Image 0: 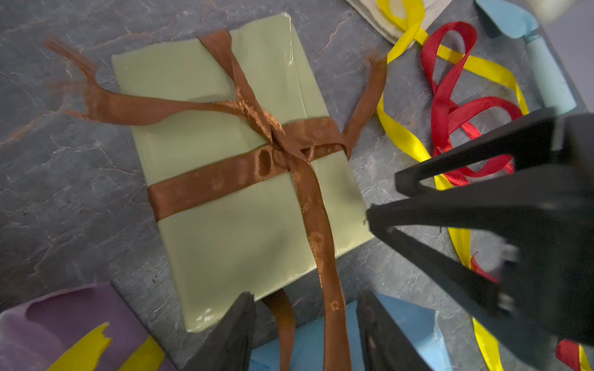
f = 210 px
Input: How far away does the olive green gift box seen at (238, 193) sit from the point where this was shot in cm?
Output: Around 13.7 centimetres
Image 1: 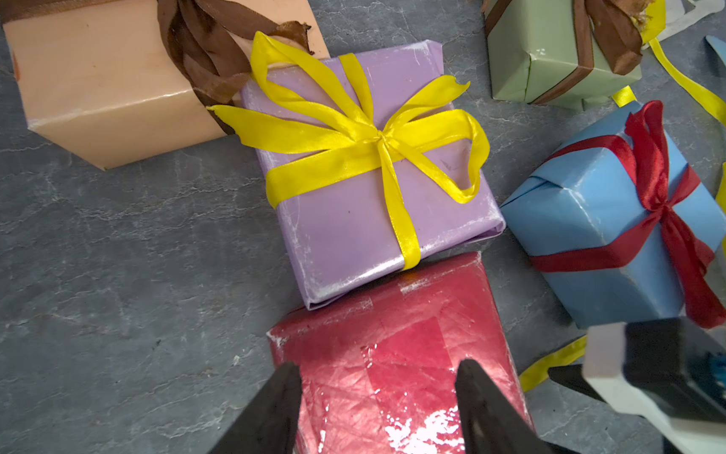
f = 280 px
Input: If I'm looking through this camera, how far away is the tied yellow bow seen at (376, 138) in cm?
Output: Around 16.8 centimetres
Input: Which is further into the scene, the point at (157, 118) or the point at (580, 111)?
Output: The point at (580, 111)
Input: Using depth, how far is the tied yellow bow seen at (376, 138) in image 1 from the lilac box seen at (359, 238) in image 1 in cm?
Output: Around 5.7 centimetres
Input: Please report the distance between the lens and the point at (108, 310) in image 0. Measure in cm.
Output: Around 14.9 centimetres
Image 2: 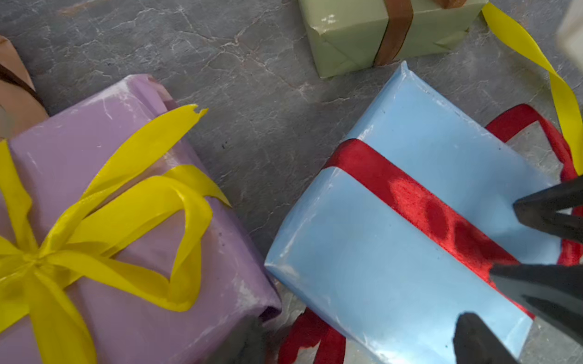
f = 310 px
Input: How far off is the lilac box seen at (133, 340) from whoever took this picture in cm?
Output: Around 15.3 centimetres
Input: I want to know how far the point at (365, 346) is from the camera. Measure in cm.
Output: Around 14.5 centimetres
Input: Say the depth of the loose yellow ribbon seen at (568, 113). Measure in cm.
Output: Around 23.5 centimetres
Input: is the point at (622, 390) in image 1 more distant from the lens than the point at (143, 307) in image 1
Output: No
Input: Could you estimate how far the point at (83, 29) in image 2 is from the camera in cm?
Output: Around 27.4 centimetres
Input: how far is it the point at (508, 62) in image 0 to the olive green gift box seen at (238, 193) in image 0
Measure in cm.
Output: Around 41.2 centimetres
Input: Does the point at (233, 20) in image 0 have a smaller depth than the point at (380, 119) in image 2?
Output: No
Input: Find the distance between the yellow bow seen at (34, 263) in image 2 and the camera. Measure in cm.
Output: Around 15.5 centimetres
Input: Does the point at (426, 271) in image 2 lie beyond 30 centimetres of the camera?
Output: No
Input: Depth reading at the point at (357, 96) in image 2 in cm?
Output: Around 25.3 centimetres
